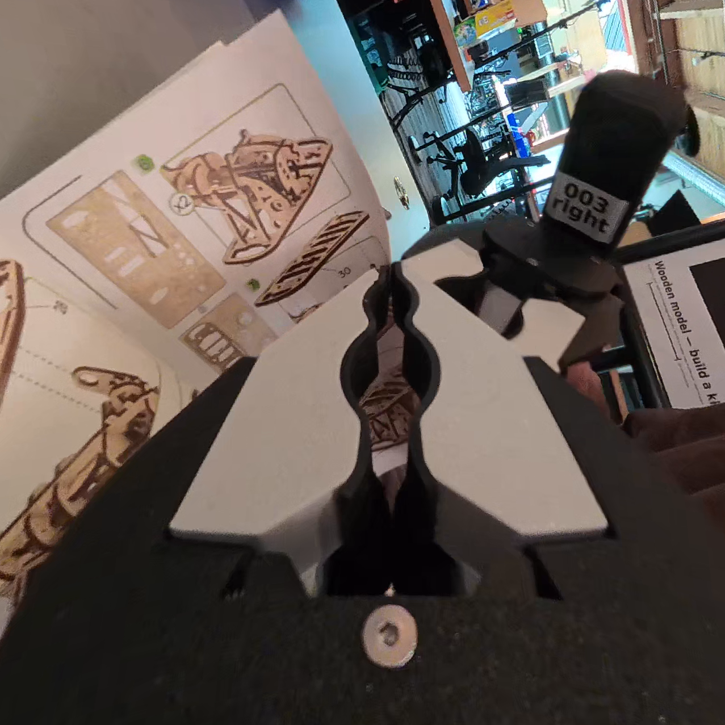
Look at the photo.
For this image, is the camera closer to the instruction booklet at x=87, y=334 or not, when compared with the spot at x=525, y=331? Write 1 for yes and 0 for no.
1
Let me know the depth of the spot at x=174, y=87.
I'd estimate 0.110 m.
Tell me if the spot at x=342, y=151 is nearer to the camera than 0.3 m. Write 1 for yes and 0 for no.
1
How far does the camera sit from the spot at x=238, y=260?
Estimated at 0.134 m.
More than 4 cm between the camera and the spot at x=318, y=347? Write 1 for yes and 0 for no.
1
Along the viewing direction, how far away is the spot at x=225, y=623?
I'd estimate 0.055 m.
